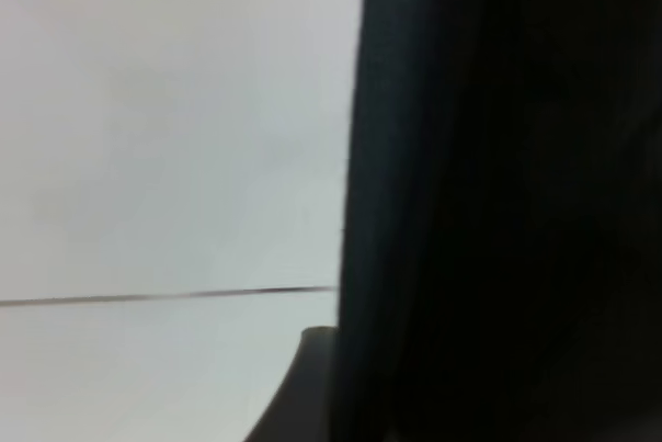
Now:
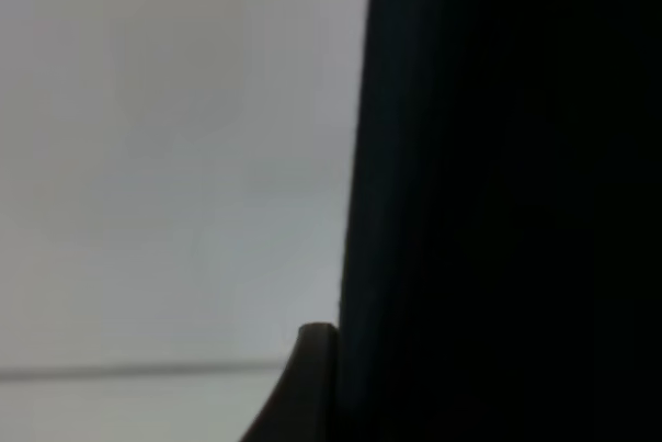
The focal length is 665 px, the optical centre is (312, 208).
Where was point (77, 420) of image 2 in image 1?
[242, 343]
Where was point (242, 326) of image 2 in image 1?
[336, 275]
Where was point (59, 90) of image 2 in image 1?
[227, 127]
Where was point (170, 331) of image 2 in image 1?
[293, 280]
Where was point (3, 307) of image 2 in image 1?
[201, 265]
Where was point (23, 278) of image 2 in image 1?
[211, 245]
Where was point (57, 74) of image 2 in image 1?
[226, 117]
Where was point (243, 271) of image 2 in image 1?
[334, 236]
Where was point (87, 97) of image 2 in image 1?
[241, 129]
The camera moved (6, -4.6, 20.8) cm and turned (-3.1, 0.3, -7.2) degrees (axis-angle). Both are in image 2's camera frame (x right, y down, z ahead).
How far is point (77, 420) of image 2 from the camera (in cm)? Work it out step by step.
Same point in image 1: (242, 343)
Lens distortion: small
With the camera's turn undone = (242, 343) rotated by (3.1, -0.3, 7.2) degrees = (225, 296)
Parallax in x = 225 − 77 = 148 px
Pixels from centre = 225 − 312 = -87 px
Depth = (focal length × move right − pixels from centre × move ahead) / parallax = (665 × 6 − (-87) × 20.8) / 148 = (3990 − (-1809.6)) / 148 = 5799.6 / 148 = 39.2 cm
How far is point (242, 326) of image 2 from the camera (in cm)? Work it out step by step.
Same point in image 1: (336, 275)
Lens distortion: small
With the camera's turn undone = (336, 275) rotated by (3.1, -0.3, 7.2) degrees = (326, 241)
Parallax in y = 241 − 326 = -85 px
Pixels from centre = 241 − 208 = 33 px
Depth = (focal length × move down − pixels from centre × move ahead) / parallax = (665 × (-4.6) − 33 × 20.8) / (-85) = (-3059 − 686.4) / (-85) = -3745.4 / (-85) = 44.1 cm
